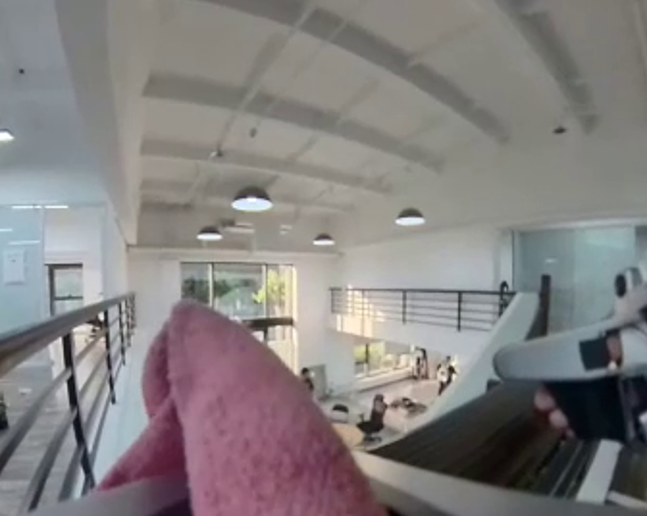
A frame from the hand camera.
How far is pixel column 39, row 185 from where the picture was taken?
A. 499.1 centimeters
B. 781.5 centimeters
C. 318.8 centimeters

C.

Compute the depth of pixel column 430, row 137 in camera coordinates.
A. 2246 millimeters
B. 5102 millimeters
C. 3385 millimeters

B.

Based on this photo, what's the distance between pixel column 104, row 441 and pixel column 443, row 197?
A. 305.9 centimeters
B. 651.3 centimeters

B.

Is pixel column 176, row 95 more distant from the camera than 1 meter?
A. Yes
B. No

A.

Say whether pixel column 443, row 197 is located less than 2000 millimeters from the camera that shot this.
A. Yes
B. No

B.

